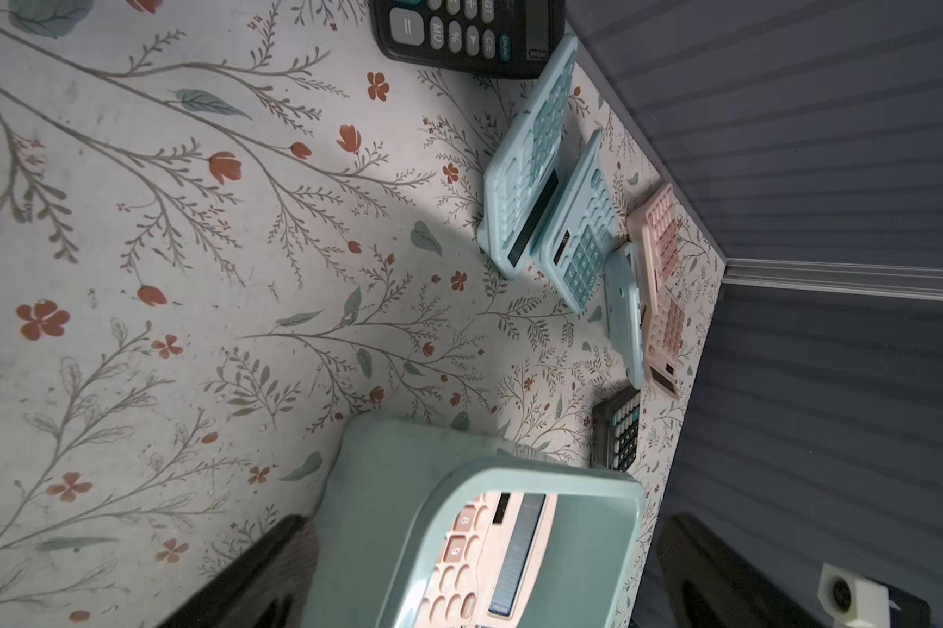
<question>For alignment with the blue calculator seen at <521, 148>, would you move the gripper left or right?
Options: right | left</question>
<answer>right</answer>
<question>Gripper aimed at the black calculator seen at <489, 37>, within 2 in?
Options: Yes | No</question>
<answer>No</answer>
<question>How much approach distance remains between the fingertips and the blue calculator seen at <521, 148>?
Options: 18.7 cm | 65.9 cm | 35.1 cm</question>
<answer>18.7 cm</answer>
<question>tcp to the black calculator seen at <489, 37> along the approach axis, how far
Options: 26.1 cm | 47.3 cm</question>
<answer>26.1 cm</answer>
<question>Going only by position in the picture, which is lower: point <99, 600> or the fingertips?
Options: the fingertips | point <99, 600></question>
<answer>point <99, 600></answer>
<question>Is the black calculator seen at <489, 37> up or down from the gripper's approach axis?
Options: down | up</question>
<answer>up</answer>
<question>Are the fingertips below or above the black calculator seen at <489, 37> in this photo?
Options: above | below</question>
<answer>below</answer>
